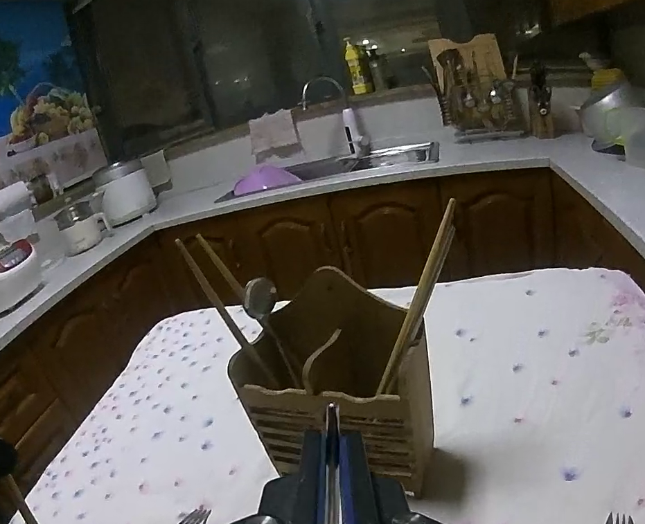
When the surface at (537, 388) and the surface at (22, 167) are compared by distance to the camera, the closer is the surface at (537, 388).
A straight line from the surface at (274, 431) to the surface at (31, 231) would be 6 feet long.
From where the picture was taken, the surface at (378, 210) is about 4 feet away.
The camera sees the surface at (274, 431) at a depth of 1 foot.
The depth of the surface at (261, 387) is 1 foot.
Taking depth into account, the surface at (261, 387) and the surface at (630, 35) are 6 feet apart.
